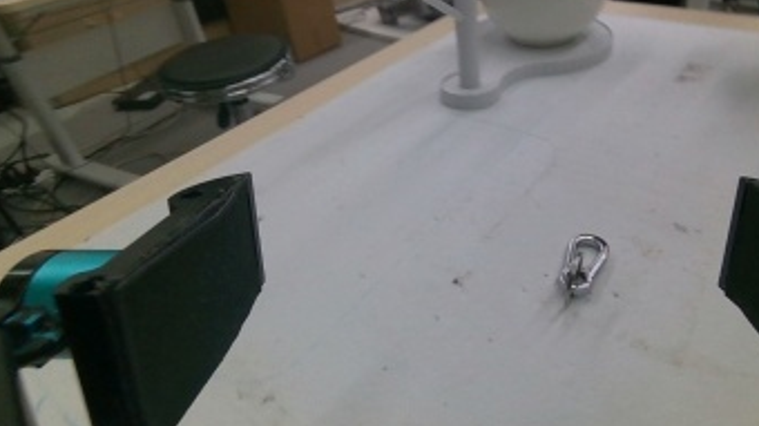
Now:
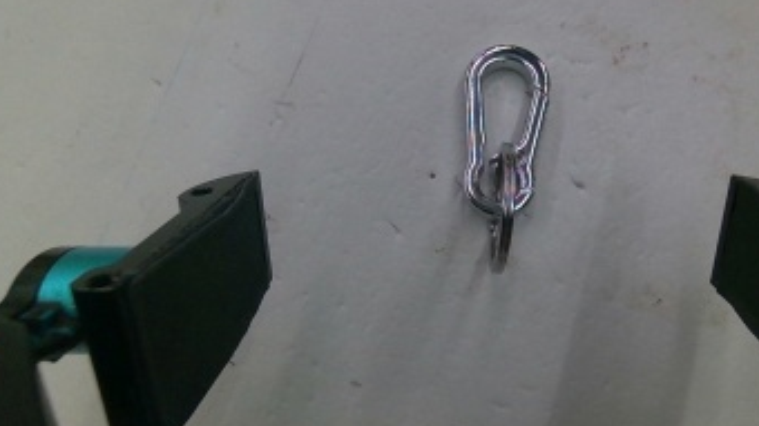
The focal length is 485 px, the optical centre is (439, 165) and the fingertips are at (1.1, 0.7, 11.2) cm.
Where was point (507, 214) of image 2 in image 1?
[576, 289]
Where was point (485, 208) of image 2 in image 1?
[567, 289]
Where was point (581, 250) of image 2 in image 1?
[611, 318]
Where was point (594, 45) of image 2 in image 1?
[634, 246]
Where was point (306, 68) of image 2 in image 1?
[500, 226]
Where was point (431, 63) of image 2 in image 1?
[555, 235]
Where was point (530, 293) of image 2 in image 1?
[581, 328]
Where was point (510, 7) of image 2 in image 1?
[596, 225]
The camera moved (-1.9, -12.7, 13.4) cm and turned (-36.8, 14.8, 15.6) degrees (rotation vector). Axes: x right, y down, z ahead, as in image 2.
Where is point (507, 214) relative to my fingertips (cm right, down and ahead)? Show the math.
In image 1: (576, 289)
Lens distortion: small
Without the rotation = (576, 289) rotated by (36.8, -14.8, -15.6) degrees = (433, -58)
Parallax in y = -58 - 214 = -272 px
Pixels from centre = -58 - 165 = -223 px
Depth = (focal length * move down - pixels from centre * move ahead) / parallax = (485 * (-12.7) - (-223) * 13.4) / (-272) = (-6159.5 - (-2988.2)) / (-272) = -3171.3 / (-272) = 11.7 cm
Right of the camera = (x - centre x) * depth / focal length = (507 - 439) * 11.7 / 485 = 1.6 cm
Down from the camera = (y - centre y) * depth / focal length = (214 - 165) * 11.7 / 485 = 1.2 cm
From the fingertips = (right, down, depth) - fingertips = (1.6, 1.2, 11.7) - (1.1, 0.7, 11.2) = (0.5, 0.5, 0.5) cm
Between the fingers? yes
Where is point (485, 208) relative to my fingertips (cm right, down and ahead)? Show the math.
In image 1: (567, 289)
Lens distortion: small
Without the rotation = (567, 289) rotated by (36.8, -14.8, -15.6) degrees = (424, -56)
Parallax in y = -56 - 208 = -264 px
Pixels from centre = -56 - 165 = -221 px
Depth = (focal length * move down - pixels from centre * move ahead) / parallax = (485 * (-12.7) - (-221) * 13.4) / (-264) = (-6159.5 - (-2961.4)) / (-264) = -3198.1 / (-264) = 12.1 cm
Right of the camera = (x - centre x) * depth / focal length = (485 - 439) * 12.1 / 485 = 1.1 cm
Down from the camera = (y - centre y) * depth / focal length = (208 - 165) * 12.1 / 485 = 1.1 cm
From the fingertips = (right, down, depth) - fingertips = (1.1, 1.1, 12.1) - (1.1, 0.7, 11.2) = (0.0, 0.4, 0.9) cm
Between the fingers? maybe
